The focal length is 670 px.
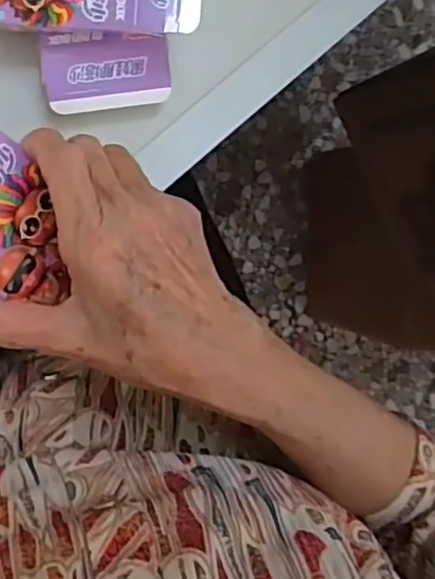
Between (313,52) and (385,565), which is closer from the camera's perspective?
(385,565)

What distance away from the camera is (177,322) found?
285mm

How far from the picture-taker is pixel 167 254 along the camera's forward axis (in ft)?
0.946

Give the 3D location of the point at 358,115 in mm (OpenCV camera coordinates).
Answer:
(152, -192, 740)

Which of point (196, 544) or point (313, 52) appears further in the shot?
point (313, 52)

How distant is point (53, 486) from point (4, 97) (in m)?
0.198

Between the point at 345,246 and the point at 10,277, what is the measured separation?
0.687m

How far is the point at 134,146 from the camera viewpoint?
0.358 m

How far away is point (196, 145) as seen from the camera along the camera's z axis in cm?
36.7

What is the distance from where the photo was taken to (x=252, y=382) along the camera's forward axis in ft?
1.015

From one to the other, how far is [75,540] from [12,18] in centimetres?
23.5

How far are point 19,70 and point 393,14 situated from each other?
2.894 ft

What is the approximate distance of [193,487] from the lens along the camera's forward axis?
32.5cm

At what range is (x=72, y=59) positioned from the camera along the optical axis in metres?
0.325

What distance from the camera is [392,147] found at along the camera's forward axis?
71.7 centimetres

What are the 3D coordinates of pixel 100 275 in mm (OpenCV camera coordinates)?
(-48, -6, 272)

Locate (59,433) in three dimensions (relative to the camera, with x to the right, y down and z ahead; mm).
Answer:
(-88, 78, 372)

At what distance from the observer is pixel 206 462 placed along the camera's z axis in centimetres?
34.7

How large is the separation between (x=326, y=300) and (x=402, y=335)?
0.554 feet

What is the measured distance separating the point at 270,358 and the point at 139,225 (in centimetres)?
8.9
